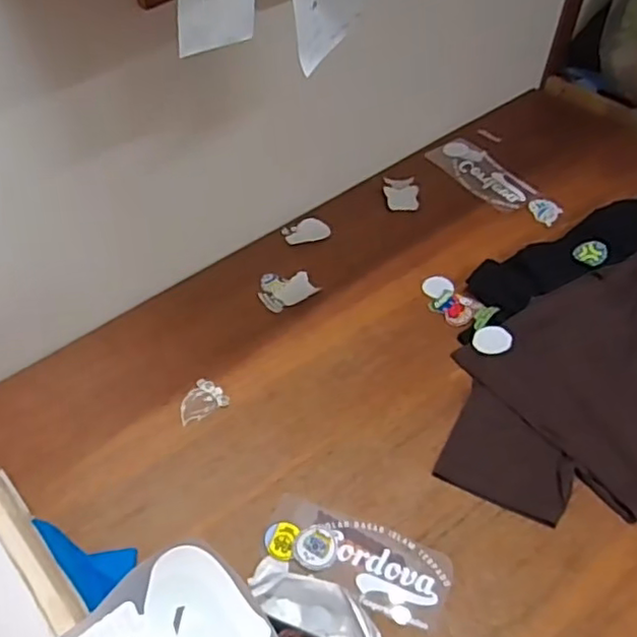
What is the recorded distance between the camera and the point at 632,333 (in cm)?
106.4

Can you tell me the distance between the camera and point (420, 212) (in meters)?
1.29

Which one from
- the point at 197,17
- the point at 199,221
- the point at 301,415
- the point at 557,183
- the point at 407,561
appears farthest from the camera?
the point at 557,183

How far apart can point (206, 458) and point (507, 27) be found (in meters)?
1.20

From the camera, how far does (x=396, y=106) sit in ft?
4.61

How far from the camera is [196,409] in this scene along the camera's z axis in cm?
95.6

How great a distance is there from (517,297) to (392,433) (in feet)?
1.16

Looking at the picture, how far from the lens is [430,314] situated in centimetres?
111.1

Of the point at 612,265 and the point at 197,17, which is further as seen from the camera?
the point at 612,265

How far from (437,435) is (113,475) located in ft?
1.57

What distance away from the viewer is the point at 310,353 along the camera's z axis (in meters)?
1.04

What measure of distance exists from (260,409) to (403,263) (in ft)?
1.37

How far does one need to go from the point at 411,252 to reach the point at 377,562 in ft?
1.99

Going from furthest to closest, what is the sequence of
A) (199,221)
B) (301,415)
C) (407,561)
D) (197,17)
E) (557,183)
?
(557,183)
(199,221)
(301,415)
(407,561)
(197,17)

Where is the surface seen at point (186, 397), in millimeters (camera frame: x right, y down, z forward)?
(-208, 125, 968)

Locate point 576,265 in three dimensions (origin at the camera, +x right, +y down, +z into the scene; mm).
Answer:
(445, -88, 1155)

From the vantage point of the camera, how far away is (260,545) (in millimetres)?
818

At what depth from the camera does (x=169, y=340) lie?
1044 millimetres

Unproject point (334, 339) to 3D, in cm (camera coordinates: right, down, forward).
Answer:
(2.5, 3.7, 106.0)

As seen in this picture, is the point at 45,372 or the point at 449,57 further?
the point at 449,57

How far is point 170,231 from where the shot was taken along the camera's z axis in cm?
109.9

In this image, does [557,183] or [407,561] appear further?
[557,183]

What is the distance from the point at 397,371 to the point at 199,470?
0.35 m
